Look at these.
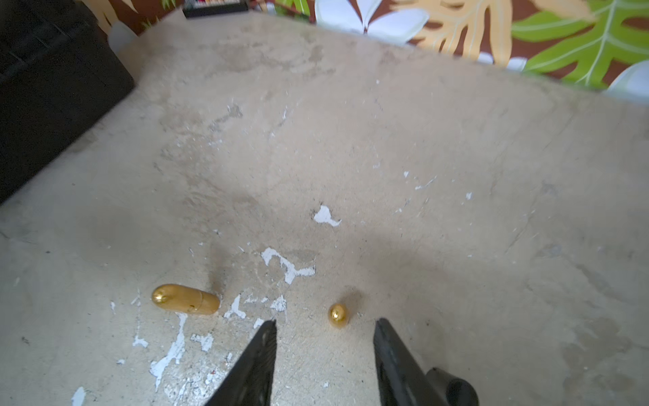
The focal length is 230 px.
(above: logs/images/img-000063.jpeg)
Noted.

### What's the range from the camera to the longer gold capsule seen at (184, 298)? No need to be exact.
Approx. 18 centimeters

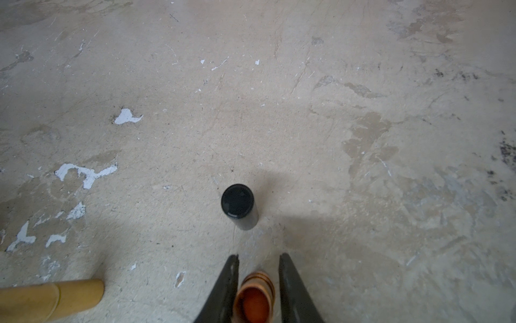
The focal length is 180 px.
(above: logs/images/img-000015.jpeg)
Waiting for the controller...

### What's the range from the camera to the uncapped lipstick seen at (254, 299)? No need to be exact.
Approx. 8 centimeters

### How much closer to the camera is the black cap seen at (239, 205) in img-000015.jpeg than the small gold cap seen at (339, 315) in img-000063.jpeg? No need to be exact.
8 centimeters

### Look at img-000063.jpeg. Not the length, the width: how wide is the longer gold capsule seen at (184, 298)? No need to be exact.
Approx. 2 centimeters

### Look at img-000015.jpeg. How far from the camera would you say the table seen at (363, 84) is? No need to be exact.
Approx. 20 centimeters

